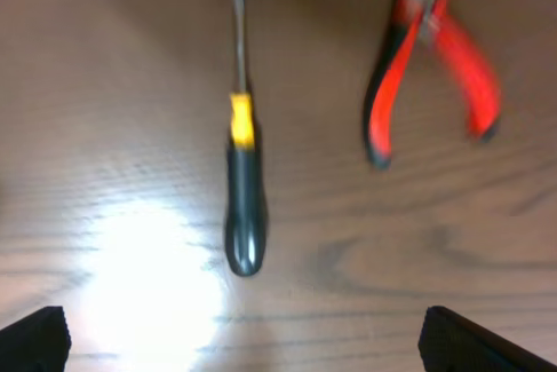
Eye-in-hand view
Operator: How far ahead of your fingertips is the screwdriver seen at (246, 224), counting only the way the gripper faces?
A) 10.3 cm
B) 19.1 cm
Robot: A
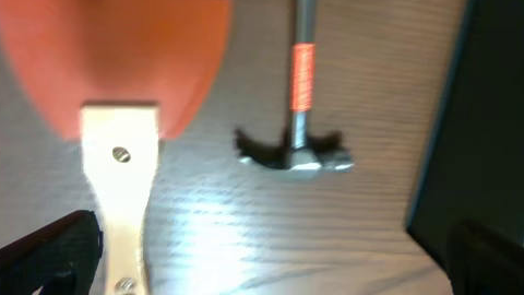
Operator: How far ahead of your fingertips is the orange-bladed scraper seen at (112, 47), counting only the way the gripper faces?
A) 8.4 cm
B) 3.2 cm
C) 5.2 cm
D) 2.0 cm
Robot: A
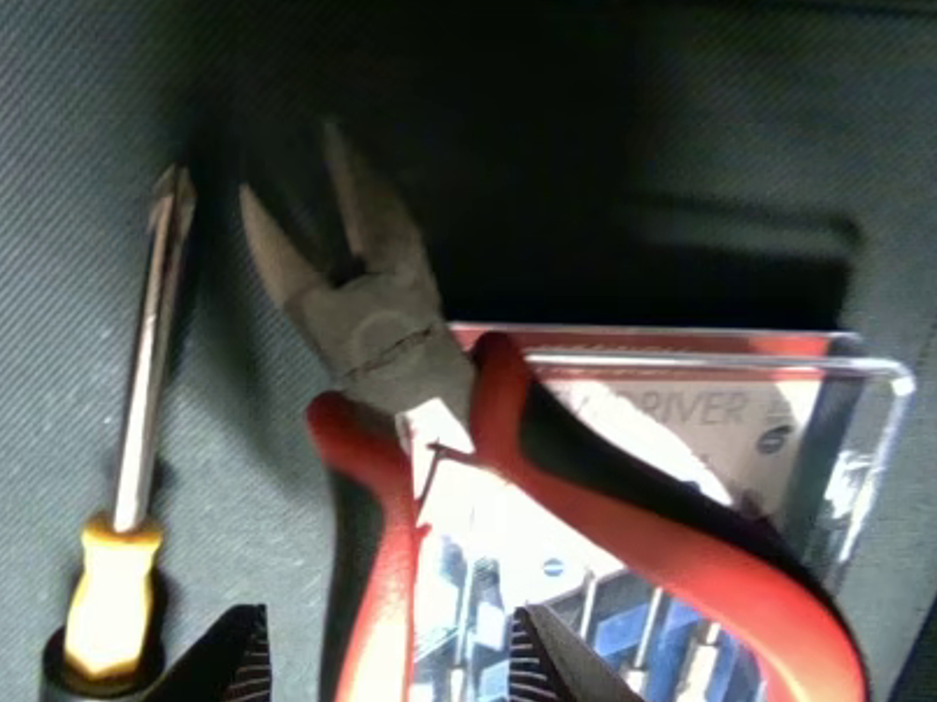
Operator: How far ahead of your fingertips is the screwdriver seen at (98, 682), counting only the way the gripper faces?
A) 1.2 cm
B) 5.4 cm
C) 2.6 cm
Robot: A
